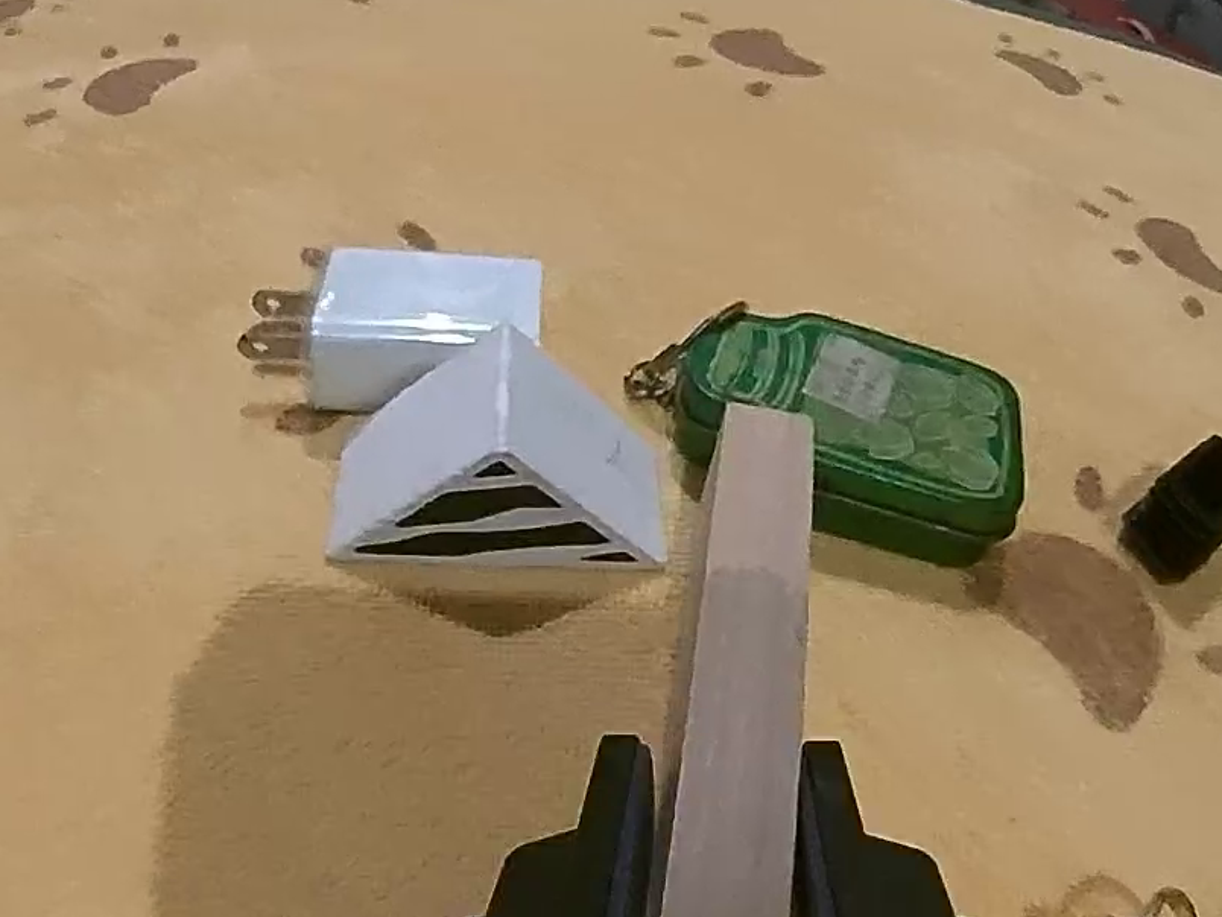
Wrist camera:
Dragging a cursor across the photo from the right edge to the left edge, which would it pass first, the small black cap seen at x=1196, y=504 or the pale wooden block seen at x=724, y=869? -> the small black cap
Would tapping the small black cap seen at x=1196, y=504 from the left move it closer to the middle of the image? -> no
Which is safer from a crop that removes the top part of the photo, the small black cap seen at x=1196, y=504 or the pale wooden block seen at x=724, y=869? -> the pale wooden block
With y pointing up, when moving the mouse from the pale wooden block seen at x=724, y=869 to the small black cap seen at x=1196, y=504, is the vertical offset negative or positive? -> positive
